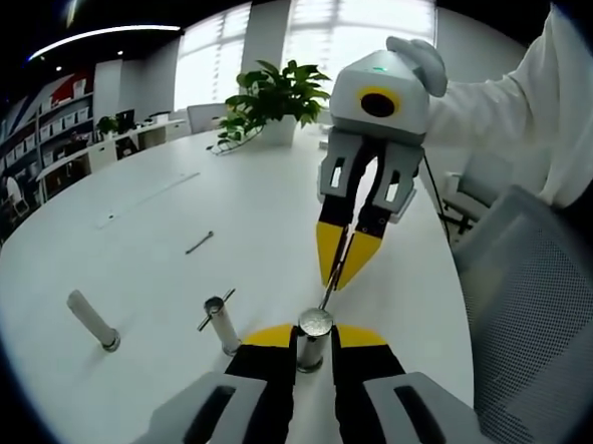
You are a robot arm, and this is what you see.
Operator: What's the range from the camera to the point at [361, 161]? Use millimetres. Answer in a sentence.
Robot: The camera's distance to the point at [361, 161] comes out to 170 millimeters.
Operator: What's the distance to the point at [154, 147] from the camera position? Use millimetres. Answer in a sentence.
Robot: In camera coordinates, the point at [154, 147] has a depth of 835 millimeters.
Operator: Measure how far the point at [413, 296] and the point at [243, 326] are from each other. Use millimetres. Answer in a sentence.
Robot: A straight line from the point at [413, 296] to the point at [243, 326] would be 187 millimeters long.
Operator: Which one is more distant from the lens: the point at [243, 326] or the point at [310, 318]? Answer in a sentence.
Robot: Comparing the point at [310, 318] and the point at [243, 326], the more distant object is the point at [243, 326].
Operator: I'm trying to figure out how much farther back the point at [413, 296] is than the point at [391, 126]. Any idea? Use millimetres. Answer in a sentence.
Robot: The depth of the point at [413, 296] minus the depth of the point at [391, 126] comes out to 76 millimeters.
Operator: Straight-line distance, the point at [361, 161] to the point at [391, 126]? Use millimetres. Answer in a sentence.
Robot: The Euclidean distance from the point at [361, 161] to the point at [391, 126] measures 45 millimeters.
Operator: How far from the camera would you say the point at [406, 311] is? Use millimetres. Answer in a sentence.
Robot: The distance between the lens and the point at [406, 311] is 189 millimeters.
